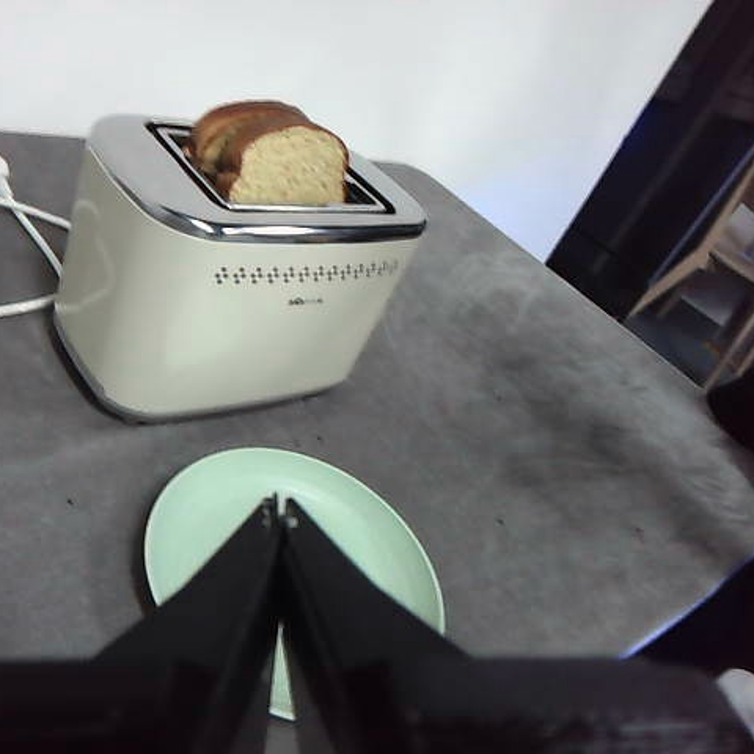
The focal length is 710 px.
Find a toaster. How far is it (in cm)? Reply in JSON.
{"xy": [201, 305], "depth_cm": 45.8}
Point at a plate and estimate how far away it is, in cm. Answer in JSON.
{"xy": [209, 498], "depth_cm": 49.3}
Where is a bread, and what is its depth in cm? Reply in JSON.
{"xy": [278, 161], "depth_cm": 47.6}
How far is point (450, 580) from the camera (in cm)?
52.2
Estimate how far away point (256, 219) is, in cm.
44.6
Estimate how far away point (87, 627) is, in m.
0.40
